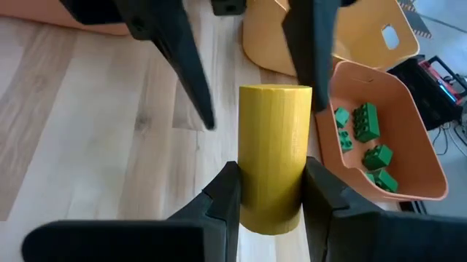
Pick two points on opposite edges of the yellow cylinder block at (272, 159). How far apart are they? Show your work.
Actual span ≈ 2.7 cm
Opposite edges: (238, 157), (306, 161)
Span in pixels = sqrt((306 - 238)^2 + (161 - 157)^2) = 68 px
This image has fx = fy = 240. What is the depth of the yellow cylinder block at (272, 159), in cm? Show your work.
Depth = focal length * actual span / span in pixels = 240 * 2.7 / 68 = 9.5 cm
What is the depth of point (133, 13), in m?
0.119
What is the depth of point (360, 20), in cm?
46.8
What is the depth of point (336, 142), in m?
0.320
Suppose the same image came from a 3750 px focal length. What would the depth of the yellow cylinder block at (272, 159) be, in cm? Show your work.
Depth = focal length * actual span / span in pixels = 3750 * 2.7 / 68 = 148.9 cm
